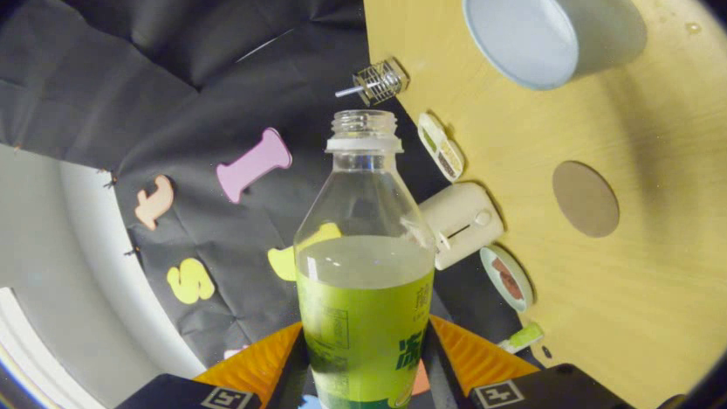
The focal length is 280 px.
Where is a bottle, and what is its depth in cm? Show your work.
Location: (362, 238)
Opposite edges: (297, 269), (433, 269)
Span in pixels = 433 - 297 = 136 px
Real span ~ 5.2 cm
Depth = focal length * real span / span in pixels = 280 * 5.2 / 136 = 10.7 cm
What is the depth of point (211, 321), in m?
0.875
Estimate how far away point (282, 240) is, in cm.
84.4
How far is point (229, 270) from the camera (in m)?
0.863
